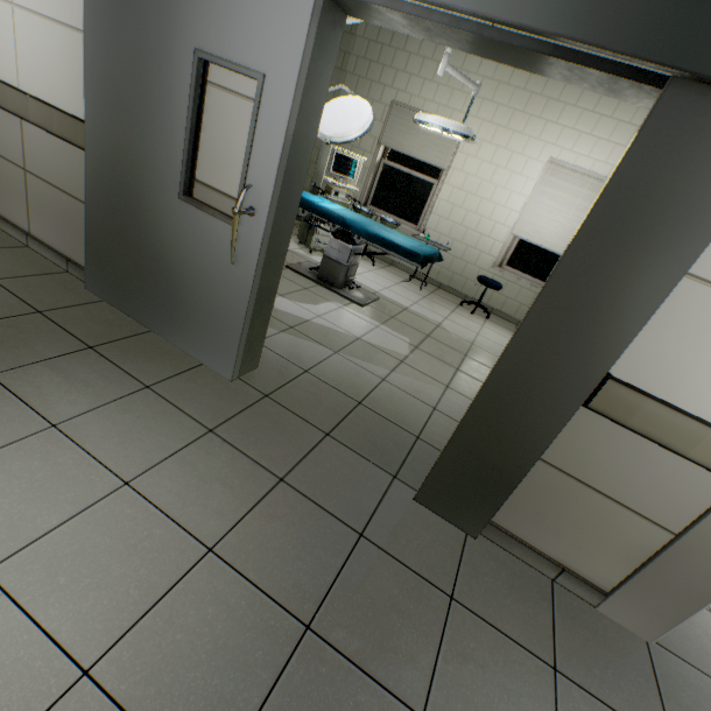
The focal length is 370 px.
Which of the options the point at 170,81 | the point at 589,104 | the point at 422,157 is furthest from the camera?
the point at 422,157

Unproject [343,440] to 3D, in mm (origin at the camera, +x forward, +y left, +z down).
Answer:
(2416, 77, 551)

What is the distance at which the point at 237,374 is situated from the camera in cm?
255

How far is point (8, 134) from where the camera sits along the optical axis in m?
2.85

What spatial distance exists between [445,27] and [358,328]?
9.04ft

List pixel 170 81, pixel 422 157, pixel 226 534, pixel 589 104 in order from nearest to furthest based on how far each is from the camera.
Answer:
pixel 226 534
pixel 170 81
pixel 589 104
pixel 422 157

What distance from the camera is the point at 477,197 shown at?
20.0 ft

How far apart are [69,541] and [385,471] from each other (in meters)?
1.54

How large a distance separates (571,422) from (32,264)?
12.7 feet

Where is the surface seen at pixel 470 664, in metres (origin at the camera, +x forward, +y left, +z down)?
(1.51, -0.47, 1.27)

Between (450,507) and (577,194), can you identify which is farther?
(577,194)

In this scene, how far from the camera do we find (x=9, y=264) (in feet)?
9.36

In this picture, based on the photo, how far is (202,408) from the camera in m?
2.24

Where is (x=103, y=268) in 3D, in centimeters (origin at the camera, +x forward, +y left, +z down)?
(274, 183, -63)

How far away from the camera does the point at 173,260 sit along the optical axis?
2415mm

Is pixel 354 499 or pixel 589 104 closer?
pixel 354 499

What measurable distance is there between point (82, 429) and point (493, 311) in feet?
20.0

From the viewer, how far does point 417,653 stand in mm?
1479

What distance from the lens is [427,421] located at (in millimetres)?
2933

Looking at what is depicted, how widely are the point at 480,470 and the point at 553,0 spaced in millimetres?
1908

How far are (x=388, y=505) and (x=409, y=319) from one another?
10.0 ft

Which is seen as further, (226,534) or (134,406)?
(134,406)

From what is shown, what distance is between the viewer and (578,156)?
5.38 m
